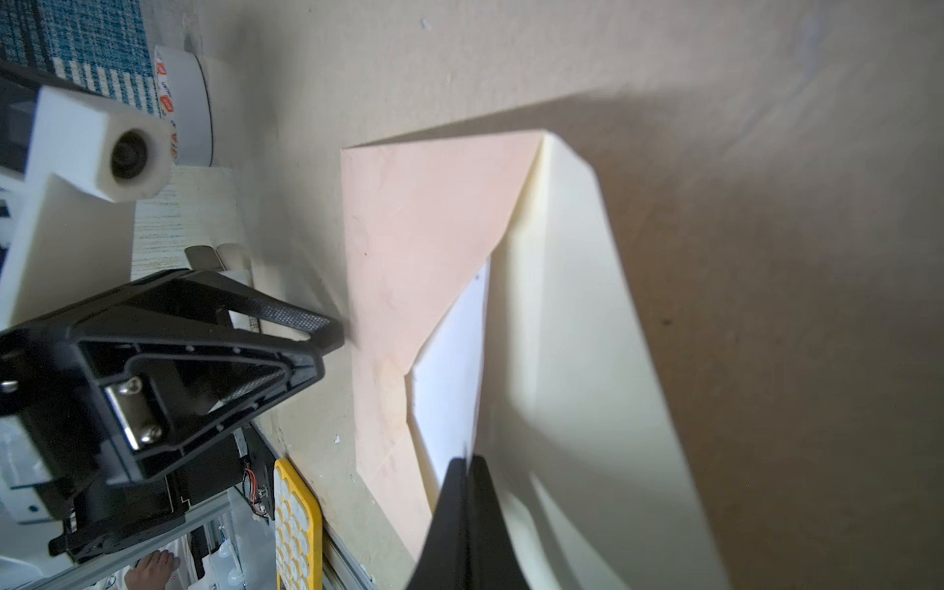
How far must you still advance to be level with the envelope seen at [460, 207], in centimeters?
~2.6 cm

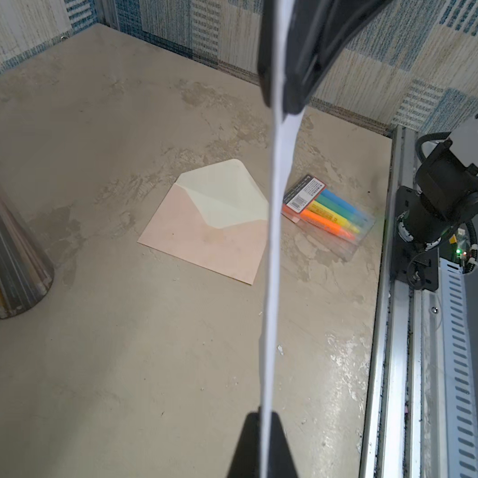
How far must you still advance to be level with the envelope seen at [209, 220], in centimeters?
~35.4 cm

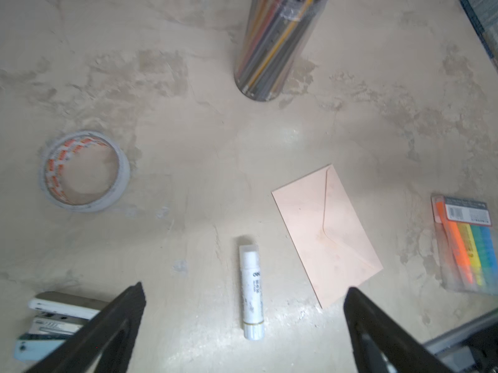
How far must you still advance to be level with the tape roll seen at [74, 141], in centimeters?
~19.2 cm

